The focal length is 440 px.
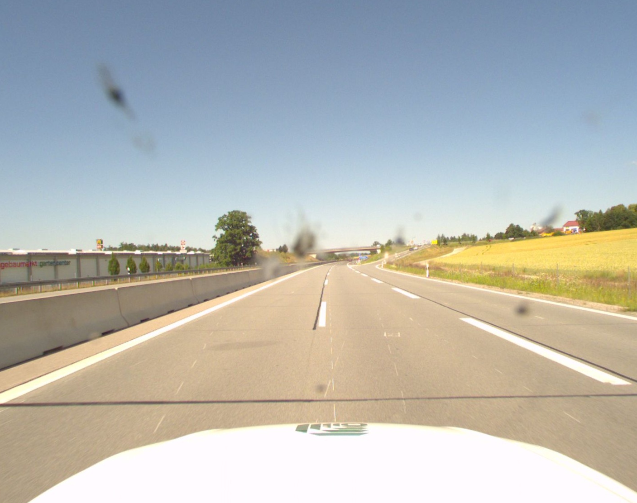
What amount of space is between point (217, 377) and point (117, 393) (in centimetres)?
119

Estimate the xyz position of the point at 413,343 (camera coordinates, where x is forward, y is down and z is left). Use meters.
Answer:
(7.90, 1.63, -1.71)

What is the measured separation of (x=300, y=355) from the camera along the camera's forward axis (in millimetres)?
6983

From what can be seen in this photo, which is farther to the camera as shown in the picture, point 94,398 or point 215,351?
point 215,351

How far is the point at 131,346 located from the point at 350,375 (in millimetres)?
4517

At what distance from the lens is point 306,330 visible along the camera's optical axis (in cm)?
945

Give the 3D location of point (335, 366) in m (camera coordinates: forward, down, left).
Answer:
(6.25, 1.61, -0.25)

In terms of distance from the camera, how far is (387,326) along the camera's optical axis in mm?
9914

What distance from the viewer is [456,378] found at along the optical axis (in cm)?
561

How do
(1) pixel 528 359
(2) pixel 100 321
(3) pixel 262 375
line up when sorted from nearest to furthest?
(3) pixel 262 375
(1) pixel 528 359
(2) pixel 100 321

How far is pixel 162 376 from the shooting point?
5892mm

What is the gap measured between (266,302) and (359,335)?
7875 millimetres

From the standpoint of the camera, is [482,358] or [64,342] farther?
[64,342]

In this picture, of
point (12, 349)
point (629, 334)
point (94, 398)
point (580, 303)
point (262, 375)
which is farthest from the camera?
point (580, 303)

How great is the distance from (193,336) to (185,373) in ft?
10.1

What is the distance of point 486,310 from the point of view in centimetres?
1250

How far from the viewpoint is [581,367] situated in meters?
5.88

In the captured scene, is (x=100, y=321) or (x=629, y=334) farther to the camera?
(x=100, y=321)

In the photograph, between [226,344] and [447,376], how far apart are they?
13.8 feet

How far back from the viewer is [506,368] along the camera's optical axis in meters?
5.95

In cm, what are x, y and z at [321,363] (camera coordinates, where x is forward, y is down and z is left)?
(641, 162, -4)

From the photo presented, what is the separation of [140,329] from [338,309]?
5.66 m

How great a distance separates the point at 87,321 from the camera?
9.54 meters
